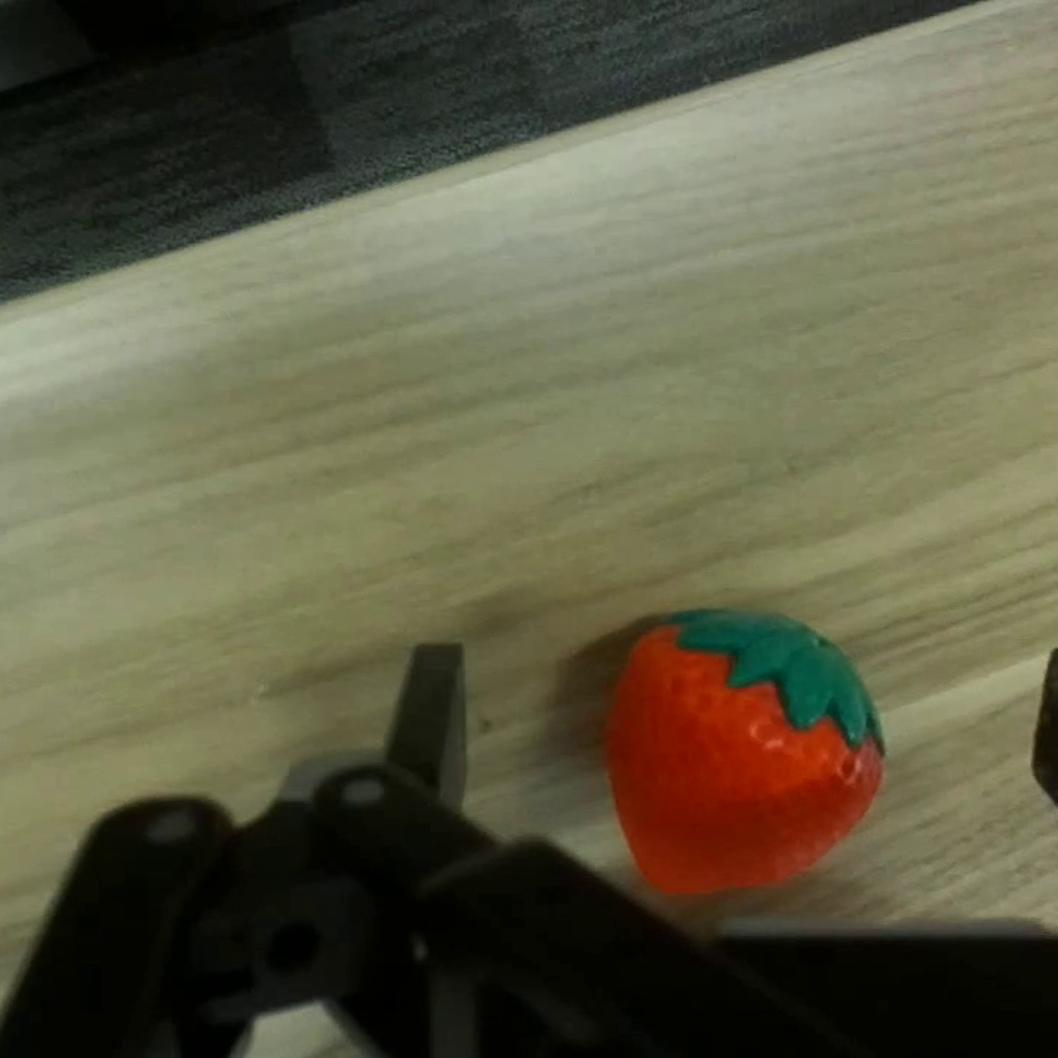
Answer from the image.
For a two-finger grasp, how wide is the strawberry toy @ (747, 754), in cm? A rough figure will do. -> Probably around 4 cm.
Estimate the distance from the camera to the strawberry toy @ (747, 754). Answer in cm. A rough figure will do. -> Maybe 16 cm.
